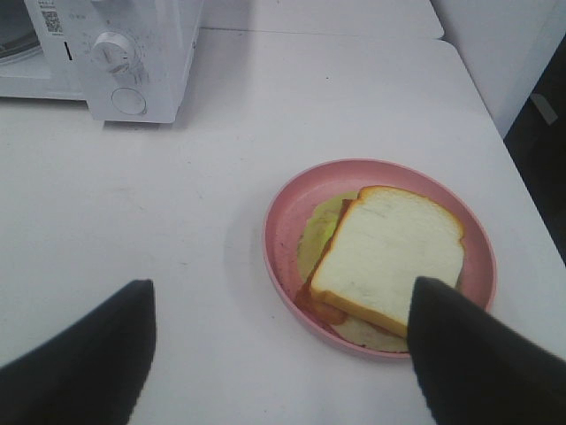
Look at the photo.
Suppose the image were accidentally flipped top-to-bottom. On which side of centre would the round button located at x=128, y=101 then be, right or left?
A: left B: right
A
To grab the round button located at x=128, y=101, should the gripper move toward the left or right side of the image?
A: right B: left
B
